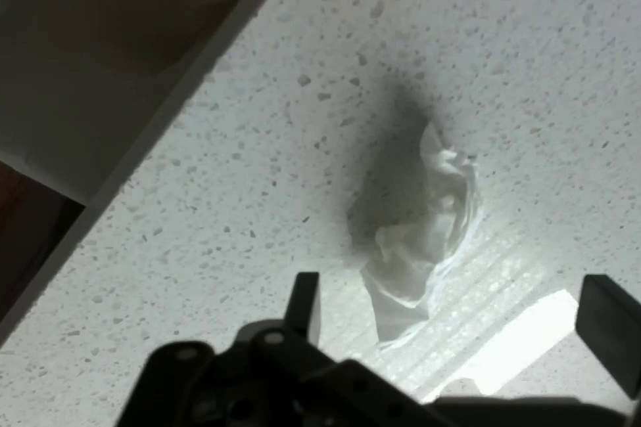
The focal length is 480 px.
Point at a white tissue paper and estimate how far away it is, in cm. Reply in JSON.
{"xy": [413, 260], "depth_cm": 20.9}
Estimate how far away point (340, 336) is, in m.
0.284
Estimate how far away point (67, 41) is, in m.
0.426
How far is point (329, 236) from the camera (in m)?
0.237
